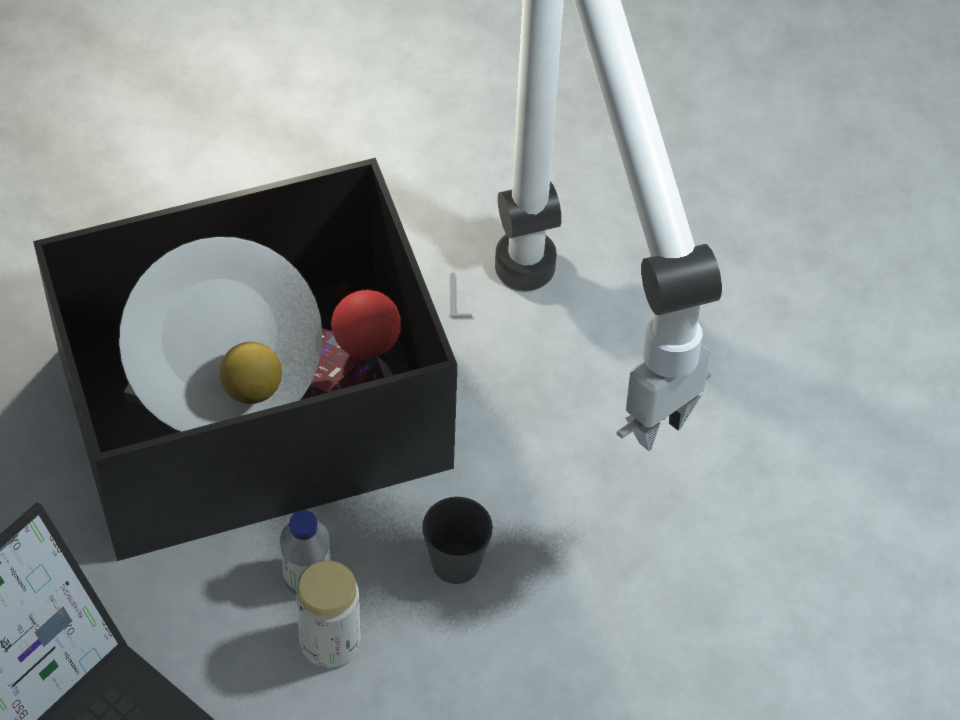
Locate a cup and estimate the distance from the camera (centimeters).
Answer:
[457,538], 254.7 centimeters

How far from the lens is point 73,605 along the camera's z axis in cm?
239.5

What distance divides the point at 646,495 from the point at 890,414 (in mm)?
318

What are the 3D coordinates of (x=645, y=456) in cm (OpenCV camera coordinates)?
(19.4, 11.3, 262.7)

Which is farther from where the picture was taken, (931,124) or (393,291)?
(931,124)

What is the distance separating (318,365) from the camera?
2537 mm

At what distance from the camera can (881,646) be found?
8.197 feet

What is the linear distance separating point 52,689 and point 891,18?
1.437 meters

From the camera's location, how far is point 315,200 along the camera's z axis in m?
2.598

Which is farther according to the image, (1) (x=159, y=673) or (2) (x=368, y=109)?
(2) (x=368, y=109)

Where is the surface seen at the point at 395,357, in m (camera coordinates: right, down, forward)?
(-0.101, -0.003, 2.690)

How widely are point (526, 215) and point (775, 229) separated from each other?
1.180 feet

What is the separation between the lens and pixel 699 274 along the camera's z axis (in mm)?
2147

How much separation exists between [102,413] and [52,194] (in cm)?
33.8

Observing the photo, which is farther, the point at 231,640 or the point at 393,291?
the point at 393,291

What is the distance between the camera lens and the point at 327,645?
2.414 meters

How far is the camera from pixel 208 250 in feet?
8.116

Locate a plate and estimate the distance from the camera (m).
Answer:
[211,319], 2.499 m

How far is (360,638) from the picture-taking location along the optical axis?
2479 mm
